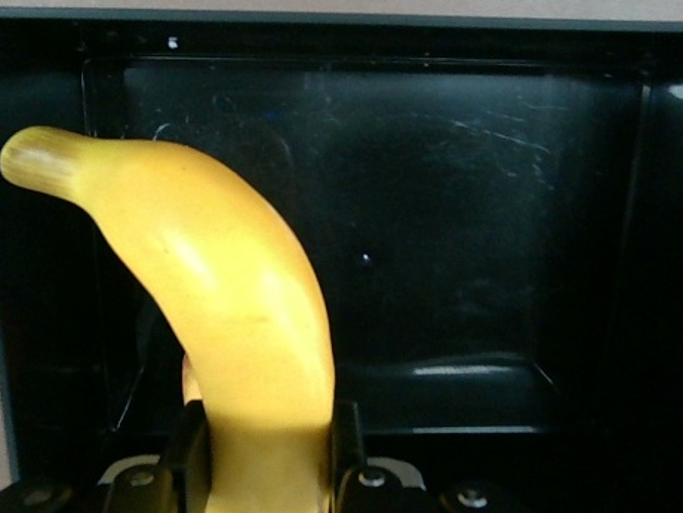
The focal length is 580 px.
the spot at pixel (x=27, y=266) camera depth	234 millimeters
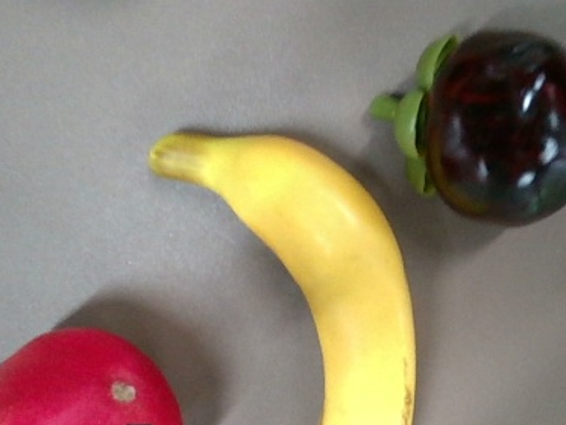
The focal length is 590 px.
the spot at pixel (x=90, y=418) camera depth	196 millimeters
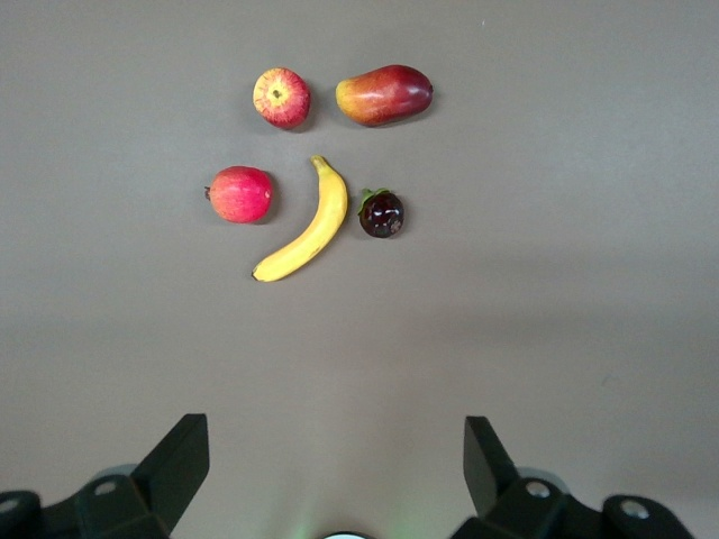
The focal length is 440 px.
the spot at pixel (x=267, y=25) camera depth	575 millimeters
